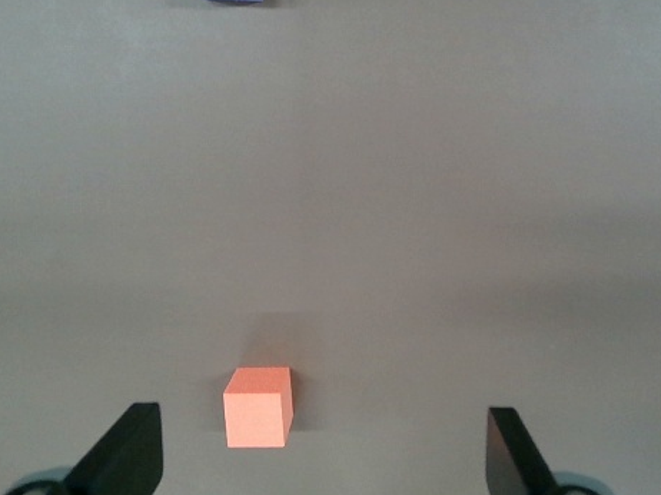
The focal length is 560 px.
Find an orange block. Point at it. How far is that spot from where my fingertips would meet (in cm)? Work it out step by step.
Where the fingertips would meet: at (329, 417), depth: about 16.4 cm
Orange block: at (258, 392), depth: about 57.8 cm
Ahead = object depth - fingertip depth = 57.8 - 16.4 = 41.4 cm
Right of the fingertips: about -10.1 cm
Down from the fingertips: about 12.6 cm
Distance = sqrt(ahead^2 + right^2 + down^2) = sqrt(41.4^2 + (-10.1)^2 + 12.6^2) = 44.4 cm
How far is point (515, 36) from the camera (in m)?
0.545
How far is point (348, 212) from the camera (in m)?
0.585
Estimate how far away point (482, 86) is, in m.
0.556
